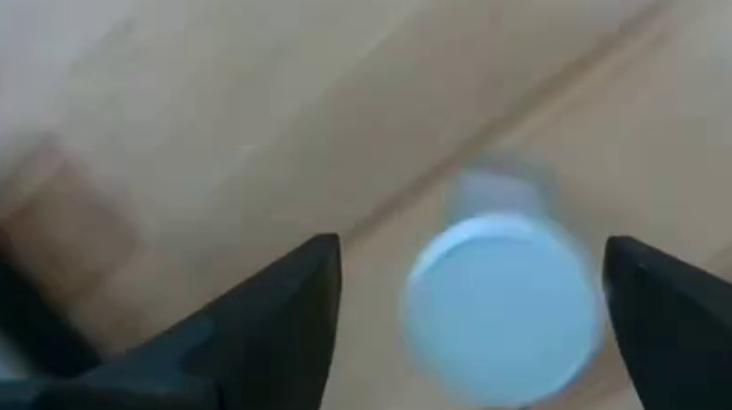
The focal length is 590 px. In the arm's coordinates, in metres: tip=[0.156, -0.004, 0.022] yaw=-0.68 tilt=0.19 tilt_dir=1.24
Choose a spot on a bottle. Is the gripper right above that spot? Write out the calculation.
Bottle: at (498, 307)
Spot straight below the gripper: (475, 261)
Offset right in the image ≈ 0.003 m
Offset up in the image ≈ 0.001 m
Image right, in the arm's axes = (cos(yaw), sin(yaw)) = (cos(-0.68), sin(-0.68)) = (0.778, -0.629)
Image up, in the arm's axes = (-sin(yaw), cos(yaw)) = (0.629, 0.778)
Move = offset right * image right + offset up * image up = 0.003 * (0.778, -0.629) + 0.001 * (0.629, 0.778) = (0.003, -0.001) m
New position = tip + move = (0.156, -0.004) + (0.003, -0.001) = (0.159, -0.005) m
Distance to move = sqrt(0.003^2 + (-0.001)^2) = 0.003 m
Lined up (within 0.02 m)? 0.003 < 0.02, so yes
